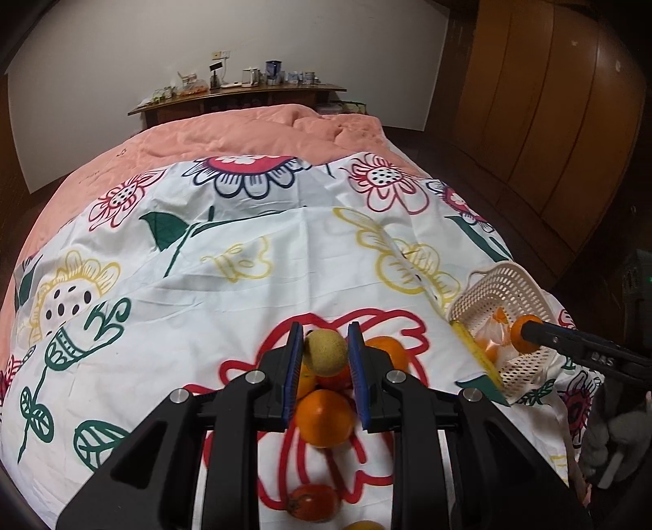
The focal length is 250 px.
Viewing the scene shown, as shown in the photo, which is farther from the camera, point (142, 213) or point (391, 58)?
point (391, 58)

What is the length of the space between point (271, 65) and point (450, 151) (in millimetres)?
1835

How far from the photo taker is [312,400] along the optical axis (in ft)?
0.480

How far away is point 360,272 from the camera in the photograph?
23.9 cm

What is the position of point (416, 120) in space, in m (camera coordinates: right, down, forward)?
(1.269, -1.992, 2.818)

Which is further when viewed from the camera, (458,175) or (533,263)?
(458,175)

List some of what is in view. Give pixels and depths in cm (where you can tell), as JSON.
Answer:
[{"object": "red tomato", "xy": [312, 501]}, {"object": "pink quilt", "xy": [244, 134], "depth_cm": 64.6}, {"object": "basket", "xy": [505, 289], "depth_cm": 31.0}, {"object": "white flowered sheet", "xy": [203, 293], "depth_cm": 21.3}, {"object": "yellow-green round fruit", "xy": [325, 352], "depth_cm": 12.1}]

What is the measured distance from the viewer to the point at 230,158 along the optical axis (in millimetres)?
408

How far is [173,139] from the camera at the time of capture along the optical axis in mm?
720

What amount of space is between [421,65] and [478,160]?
1.703 metres

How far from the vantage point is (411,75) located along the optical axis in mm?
2289

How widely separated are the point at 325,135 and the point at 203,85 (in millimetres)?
1910

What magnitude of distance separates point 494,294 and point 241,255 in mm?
365

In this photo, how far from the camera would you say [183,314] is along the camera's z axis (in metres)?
0.194

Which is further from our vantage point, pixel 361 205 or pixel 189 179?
pixel 361 205

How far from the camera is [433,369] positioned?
0.553 ft

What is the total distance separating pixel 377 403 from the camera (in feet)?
0.226

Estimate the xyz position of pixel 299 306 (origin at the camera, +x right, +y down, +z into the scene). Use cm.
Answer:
(-2.1, 3.4, 21.7)
